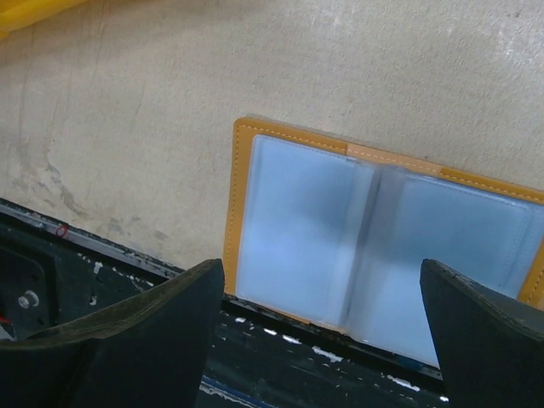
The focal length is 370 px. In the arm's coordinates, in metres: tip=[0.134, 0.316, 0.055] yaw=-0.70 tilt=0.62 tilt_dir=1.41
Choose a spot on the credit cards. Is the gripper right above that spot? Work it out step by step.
Credit cards: pixel (299, 223)
Spot straight below the gripper: (348, 239)
Error right in the image: about -0.026 m
Error up in the image: about 0.004 m
Image right, in the arm's axes = (cos(yaw), sin(yaw)) = (cos(-0.70), sin(-0.70)) = (0.765, -0.644)
Image up, in the arm's axes = (-sin(yaw), cos(yaw)) = (0.644, 0.765)
Move = error right * image right + error up * image up = -0.026 * (0.765, -0.644) + 0.004 * (0.644, 0.765) = (-0.017, 0.020) m
New position = tip + move = (0.134, 0.316) + (-0.017, 0.020) = (0.117, 0.336) m
Length of the move = sqrt((-0.017)^2 + 0.020^2) = 0.026 m
Lined up (within 0.02 m)? 0.026 >= 0.02, so no
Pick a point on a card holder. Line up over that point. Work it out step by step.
Card holder: pixel (396, 161)
Spot straight below the gripper: (348, 239)
Error right in the image: about 0.021 m
Error up in the image: about 0.039 m
Image right, in the arm's axes = (cos(yaw), sin(yaw)) = (cos(-0.70), sin(-0.70)) = (0.765, -0.644)
Image up, in the arm's axes = (-sin(yaw), cos(yaw)) = (0.644, 0.765)
Move = error right * image right + error up * image up = 0.021 * (0.765, -0.644) + 0.039 * (0.644, 0.765) = (0.041, 0.016) m
New position = tip + move = (0.134, 0.316) + (0.041, 0.016) = (0.175, 0.332) m
Length of the move = sqrt(0.041^2 + 0.016^2) = 0.044 m
Lined up to begin with (within 0.02 m)? 0.044 >= 0.02, so no
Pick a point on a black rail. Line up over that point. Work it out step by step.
Black rail: pixel (84, 252)
Spot straight below the gripper: (348, 239)
Error right in the image: about -0.190 m
Error up in the image: about -0.037 m
Image right, in the arm's axes = (cos(yaw), sin(yaw)) = (cos(-0.70), sin(-0.70)) = (0.765, -0.644)
Image up, in the arm's axes = (-sin(yaw), cos(yaw)) = (0.644, 0.765)
Move = error right * image right + error up * image up = -0.190 * (0.765, -0.644) + (-0.037) * (0.644, 0.765) = (-0.169, 0.094) m
New position = tip + move = (0.134, 0.316) + (-0.169, 0.094) = (-0.035, 0.410) m
Length of the move = sqrt((-0.169)^2 + 0.094^2) = 0.193 m
Lined up to begin with (within 0.02 m)? 0.193 >= 0.02, so no
